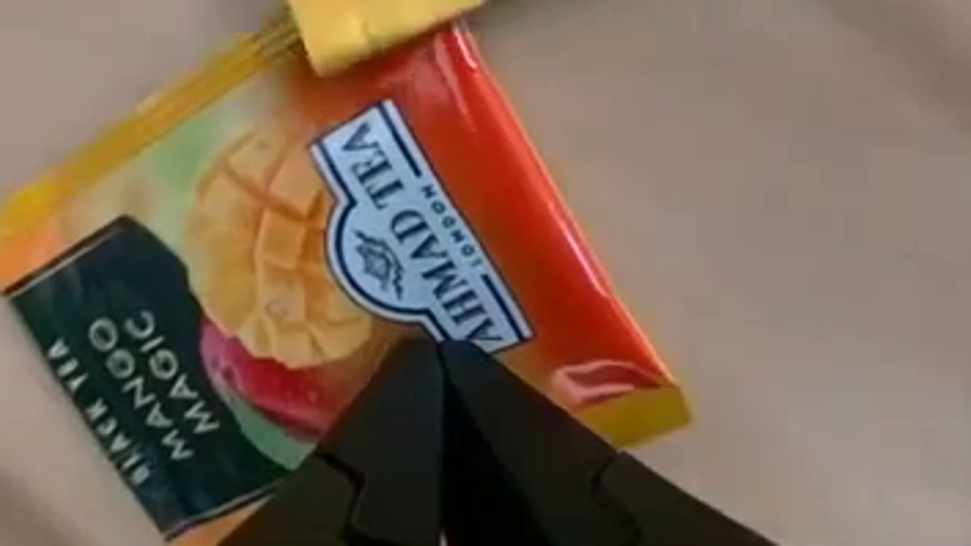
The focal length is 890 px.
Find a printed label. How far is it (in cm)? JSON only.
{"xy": [412, 264], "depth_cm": 10.1}
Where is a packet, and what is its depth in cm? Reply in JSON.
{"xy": [308, 218], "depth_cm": 10.3}
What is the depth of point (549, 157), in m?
0.091
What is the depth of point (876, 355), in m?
0.087
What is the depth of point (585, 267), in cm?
9.3
